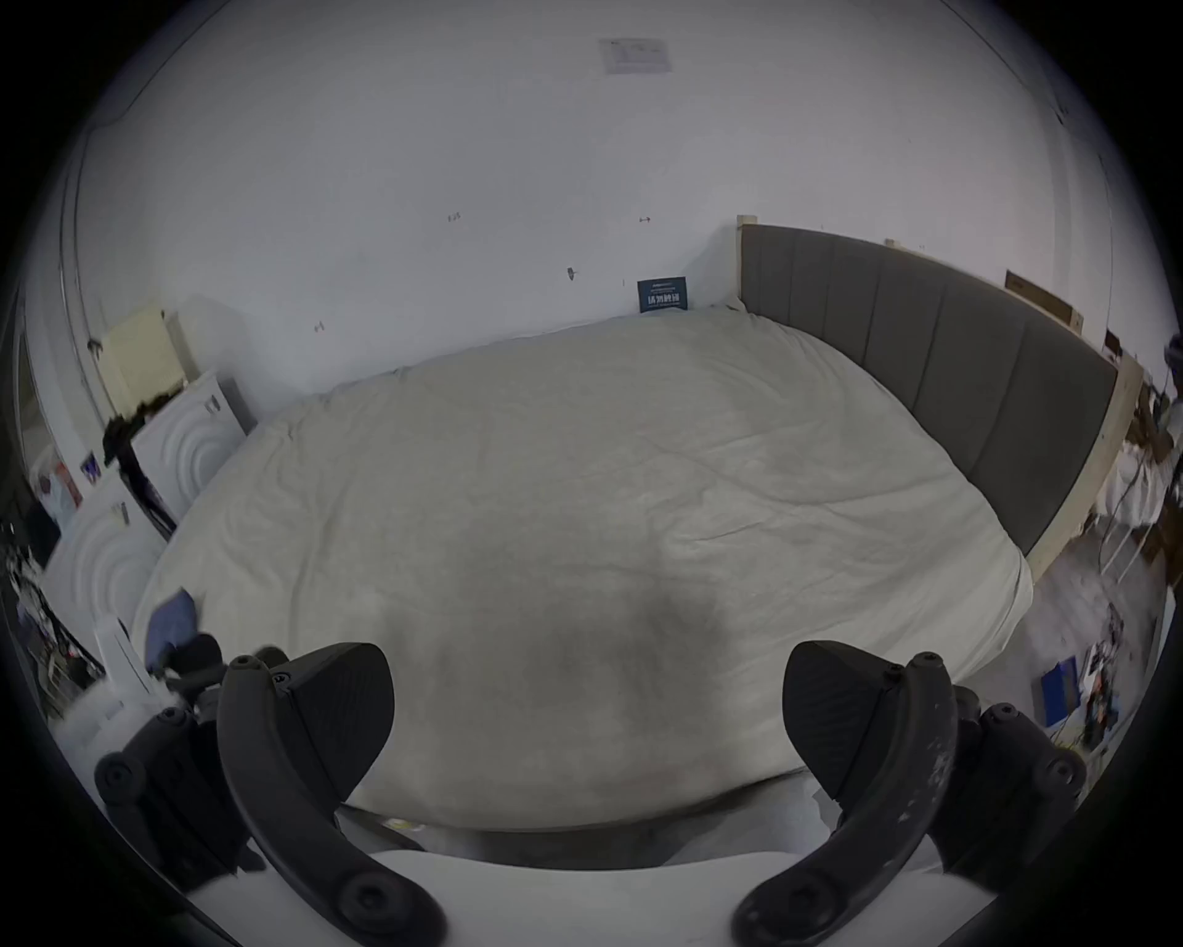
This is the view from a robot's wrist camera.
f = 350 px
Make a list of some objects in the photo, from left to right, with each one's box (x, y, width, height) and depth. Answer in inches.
bed: [132, 225, 997, 605]; 15.5 in
dark blue box: [637, 277, 51, 36]; 44.4 in

